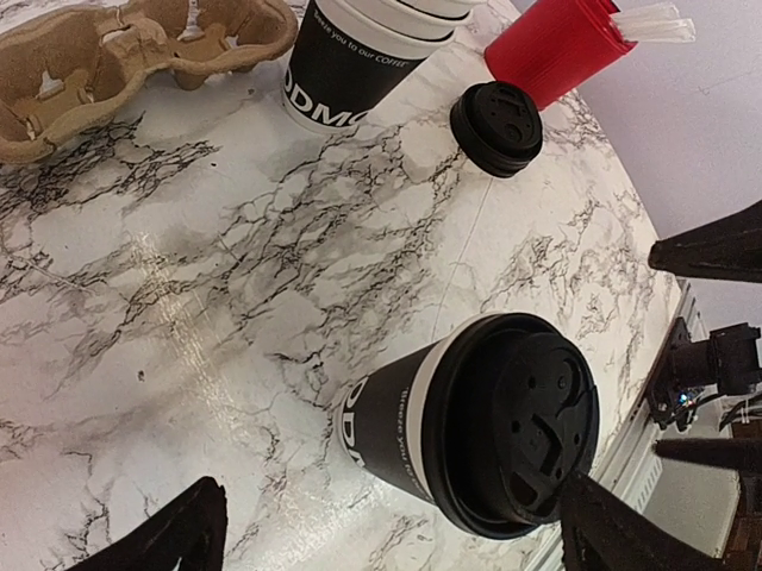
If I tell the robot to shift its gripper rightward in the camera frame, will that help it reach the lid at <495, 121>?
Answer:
Yes
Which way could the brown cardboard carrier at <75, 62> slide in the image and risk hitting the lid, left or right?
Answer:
Right
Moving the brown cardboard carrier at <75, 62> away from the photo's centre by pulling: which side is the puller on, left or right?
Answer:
Left
